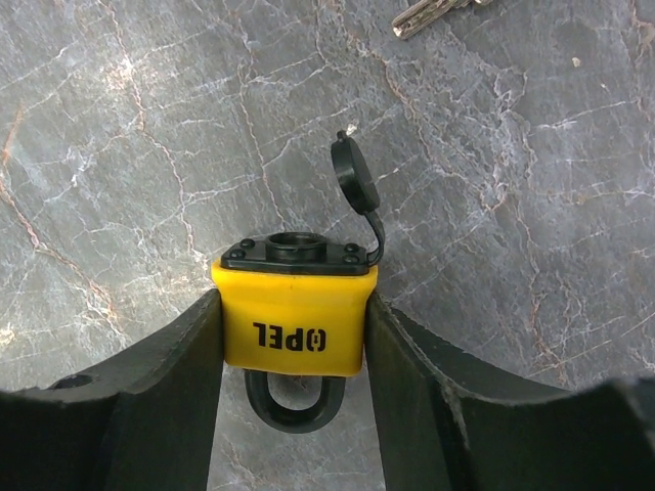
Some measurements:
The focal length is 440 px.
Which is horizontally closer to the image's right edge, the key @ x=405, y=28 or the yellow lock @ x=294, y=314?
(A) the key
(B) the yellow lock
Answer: (A)
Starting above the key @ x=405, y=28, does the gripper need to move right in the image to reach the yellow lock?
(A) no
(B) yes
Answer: (A)
